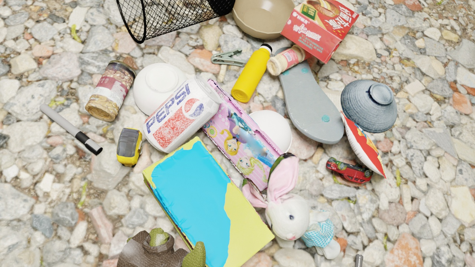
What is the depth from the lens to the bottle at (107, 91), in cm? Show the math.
Edges: (125, 63), (96, 118)
Actual size across the line of sight ≈ 11.7 cm
Apparent size = √((125 − 96)² + (118 − 63)²) = 62 px
Focal length ≈ 340 px
Distance from the camera = focal length × actual size / apparent size = 340 × 11.7 / 62 = 64.2 cm
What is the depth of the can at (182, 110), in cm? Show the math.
Edges: (150, 143), (211, 86)
Actual size across the line of sight ≈ 14.9 cm
Apparent size = √((211 − 150)² + (143 − 86)²) = 83 px
Distance from the camera = focal length × actual size / apparent size = 340 × 14.9 / 83 = 61.0 cm
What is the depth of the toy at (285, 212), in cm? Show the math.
Edges: (272, 165), (334, 258)
Actual size across the line of sight ≈ 18.9 cm
Apparent size = √((334 − 272)² + (258 − 165)²) = 112 px
Distance from the camera = focal length × actual size / apparent size = 340 × 18.9 / 112 = 57.4 cm
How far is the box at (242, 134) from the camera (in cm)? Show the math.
Edges: (207, 81), (278, 157)
Actual size across the line of sight ≈ 19.5 cm
Apparent size = √((278 − 207)² + (157 − 81)²) = 104 px
Distance from the camera = focal length × actual size / apparent size = 340 × 19.5 / 104 = 63.8 cm
